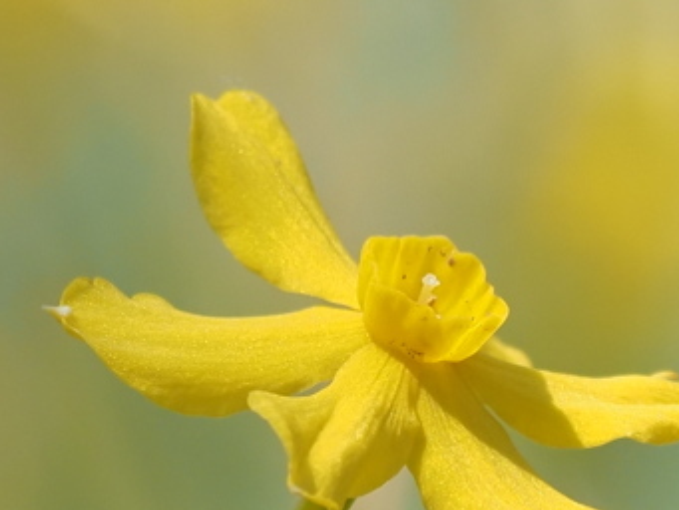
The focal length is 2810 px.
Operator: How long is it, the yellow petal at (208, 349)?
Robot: Looks like 0.012 m.
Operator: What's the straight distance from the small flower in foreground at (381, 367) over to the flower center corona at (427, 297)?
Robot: The distance is about 0.005 m.
